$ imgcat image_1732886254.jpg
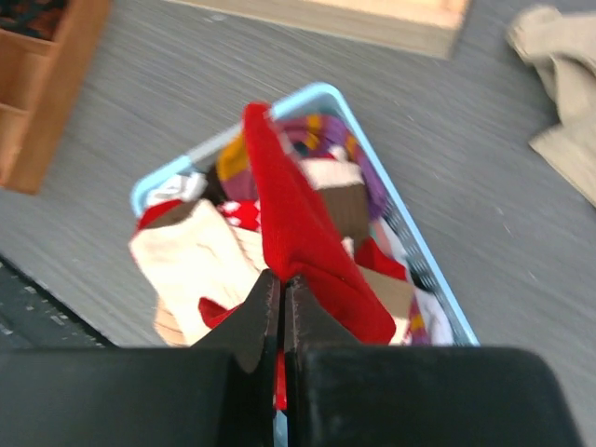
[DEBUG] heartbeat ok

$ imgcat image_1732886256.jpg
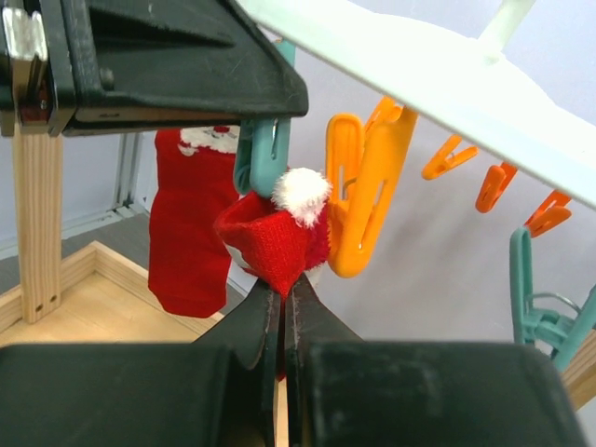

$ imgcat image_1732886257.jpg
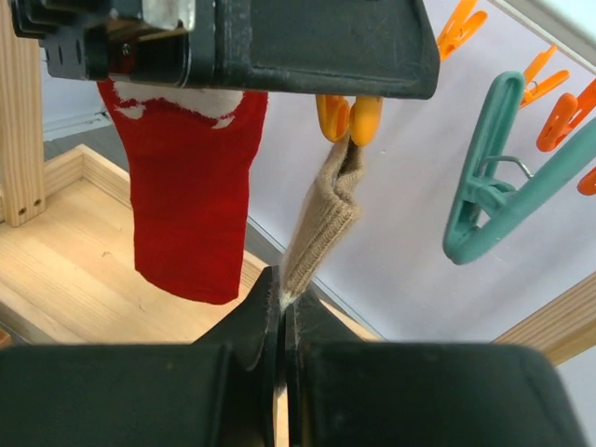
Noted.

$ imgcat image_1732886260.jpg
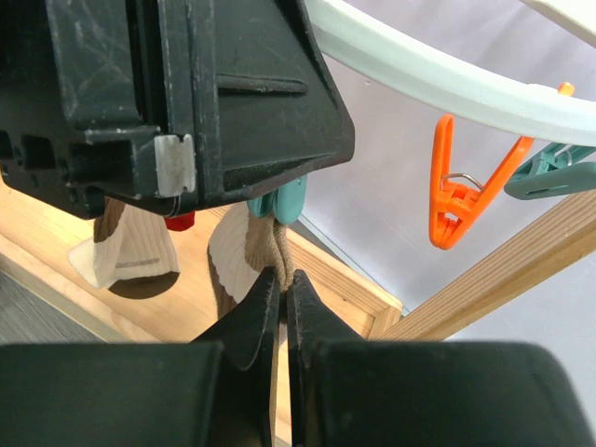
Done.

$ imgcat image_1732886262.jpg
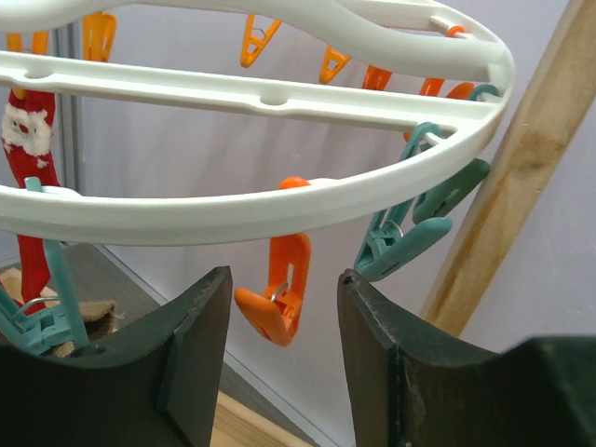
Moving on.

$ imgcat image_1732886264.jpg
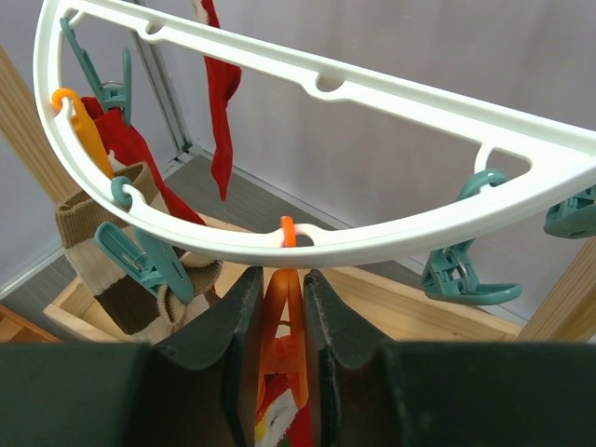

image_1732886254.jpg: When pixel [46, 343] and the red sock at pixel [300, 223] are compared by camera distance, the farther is pixel [46, 343].
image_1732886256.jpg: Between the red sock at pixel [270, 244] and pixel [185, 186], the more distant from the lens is pixel [185, 186].
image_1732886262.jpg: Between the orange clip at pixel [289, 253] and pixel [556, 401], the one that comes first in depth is pixel [556, 401].
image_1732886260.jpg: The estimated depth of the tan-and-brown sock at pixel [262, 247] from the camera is 14.1 cm.
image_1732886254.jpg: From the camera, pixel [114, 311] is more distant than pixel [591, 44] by 7.5 cm.
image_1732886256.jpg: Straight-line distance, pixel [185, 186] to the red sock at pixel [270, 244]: 23.3 cm.
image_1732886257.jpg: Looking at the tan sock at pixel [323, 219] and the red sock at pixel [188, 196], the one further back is the red sock.
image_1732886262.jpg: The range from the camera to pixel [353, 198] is 12.1 cm.
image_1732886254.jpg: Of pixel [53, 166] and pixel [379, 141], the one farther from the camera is pixel [53, 166].
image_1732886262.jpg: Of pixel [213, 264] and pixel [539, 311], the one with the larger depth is pixel [213, 264].
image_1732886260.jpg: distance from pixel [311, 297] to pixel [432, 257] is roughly 48.9 cm
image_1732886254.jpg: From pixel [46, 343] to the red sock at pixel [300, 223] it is 43.9 cm.
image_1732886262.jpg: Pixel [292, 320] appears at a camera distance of 14.5 cm.
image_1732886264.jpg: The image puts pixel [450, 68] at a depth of 40.3 cm.
